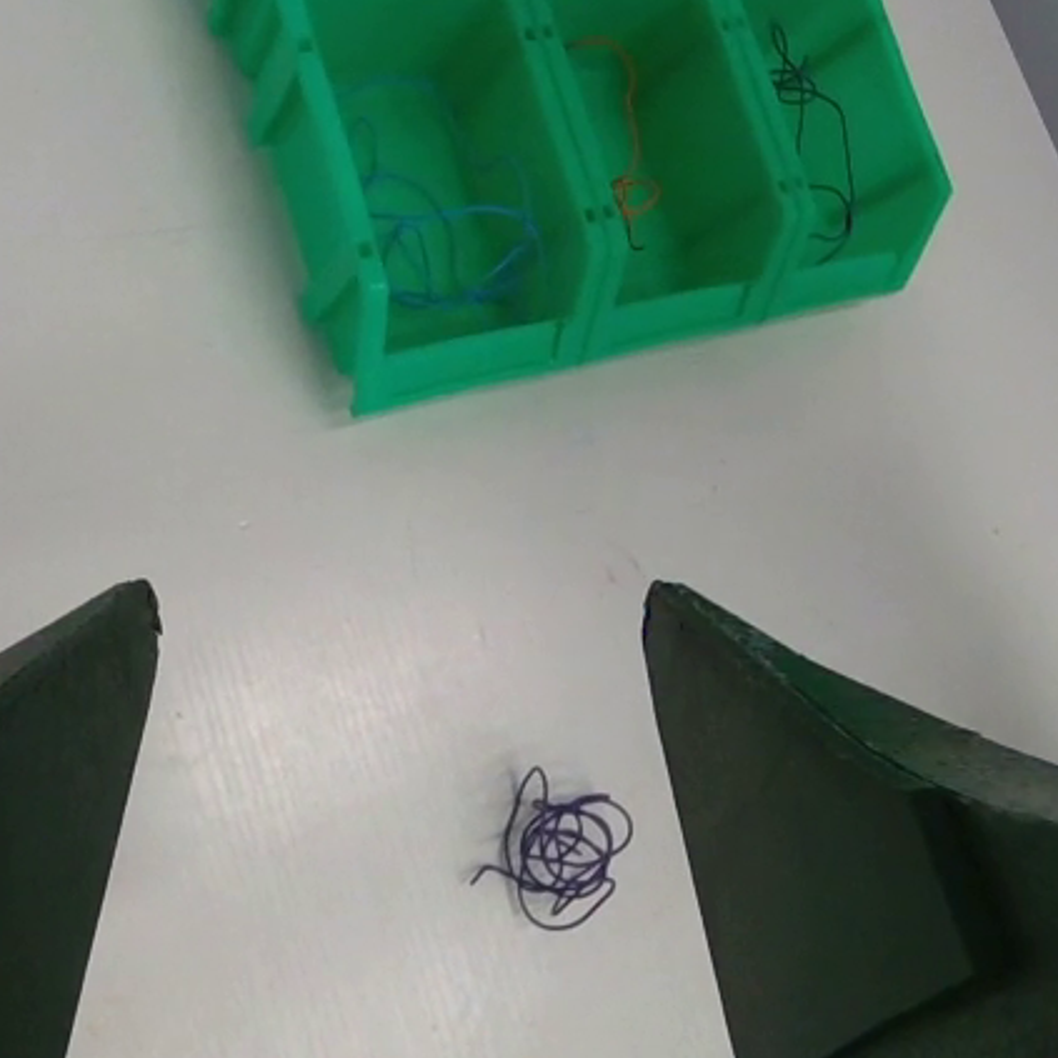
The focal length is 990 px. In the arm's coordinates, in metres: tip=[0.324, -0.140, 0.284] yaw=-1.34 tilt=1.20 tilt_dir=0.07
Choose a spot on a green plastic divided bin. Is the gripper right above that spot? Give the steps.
Green plastic divided bin: pixel (416, 98)
Spot straight below the gripper: (147, 712)
Gap right in the image ≈ 0.109 m
Gap up in the image ≈ 0.307 m
Image right, in the arm's axes = (cos(yaw), sin(yaw)) = (cos(-1.34), sin(-1.34)) = (0.229, -0.973)
Image up, in the arm's axes = (-sin(yaw), cos(yaw)) = (0.973, 0.229)
Move = gap right × image right + gap up × image up = 0.109 × (0.229, -0.973) + 0.307 × (0.973, 0.229) = (0.324, -0.036) m
New position = tip + move = (0.324, -0.140) + (0.324, -0.036) = (0.648, -0.176) m
Distance to move = √(0.324² + (-0.036)²) = 0.326 m
Lined up (within 0.02 m)? 0.326 ≥ 0.02, so no
